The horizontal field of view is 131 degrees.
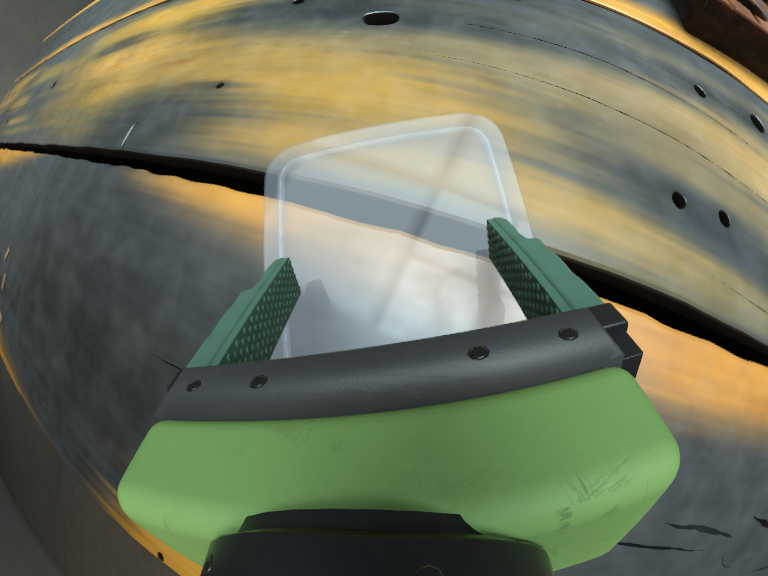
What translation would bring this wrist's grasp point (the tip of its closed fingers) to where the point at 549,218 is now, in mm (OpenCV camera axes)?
(107, -29, 18)

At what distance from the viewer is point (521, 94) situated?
22.5 centimetres

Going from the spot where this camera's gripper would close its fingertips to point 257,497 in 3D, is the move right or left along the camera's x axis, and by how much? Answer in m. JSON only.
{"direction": "left", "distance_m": 0.024}

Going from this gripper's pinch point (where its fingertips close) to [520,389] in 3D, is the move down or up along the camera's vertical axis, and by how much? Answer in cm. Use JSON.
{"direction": "down", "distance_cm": 3.6}

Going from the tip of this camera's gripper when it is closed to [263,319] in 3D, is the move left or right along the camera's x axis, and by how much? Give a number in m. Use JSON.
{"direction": "left", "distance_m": 0.056}

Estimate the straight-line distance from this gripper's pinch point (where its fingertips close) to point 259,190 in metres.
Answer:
0.182

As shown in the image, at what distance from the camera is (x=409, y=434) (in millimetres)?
52

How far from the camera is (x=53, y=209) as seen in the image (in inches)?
12.20

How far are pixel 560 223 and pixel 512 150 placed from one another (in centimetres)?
6.3

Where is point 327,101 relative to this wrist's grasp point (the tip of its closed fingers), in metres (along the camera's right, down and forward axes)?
(-0.050, -0.139, 0.065)

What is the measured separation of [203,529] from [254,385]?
0.036 metres

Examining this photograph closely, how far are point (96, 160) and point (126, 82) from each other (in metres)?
0.137

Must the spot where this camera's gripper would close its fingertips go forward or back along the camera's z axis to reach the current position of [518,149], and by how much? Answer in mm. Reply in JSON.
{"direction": "forward", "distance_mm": 31}

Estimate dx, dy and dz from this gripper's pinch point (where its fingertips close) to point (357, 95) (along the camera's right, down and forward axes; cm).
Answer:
(-2.5, -14.2, 6.2)

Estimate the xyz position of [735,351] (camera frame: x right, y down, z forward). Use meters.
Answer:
(0.344, 0.062, 0.196)

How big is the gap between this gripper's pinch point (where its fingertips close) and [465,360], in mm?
123

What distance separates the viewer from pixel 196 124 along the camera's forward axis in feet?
0.899

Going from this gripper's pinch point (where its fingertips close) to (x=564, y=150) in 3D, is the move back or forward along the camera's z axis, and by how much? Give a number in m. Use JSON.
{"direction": "forward", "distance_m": 0.025}

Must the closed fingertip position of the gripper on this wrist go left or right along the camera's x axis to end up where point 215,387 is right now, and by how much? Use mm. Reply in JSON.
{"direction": "left", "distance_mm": 45}

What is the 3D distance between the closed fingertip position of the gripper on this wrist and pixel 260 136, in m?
0.170
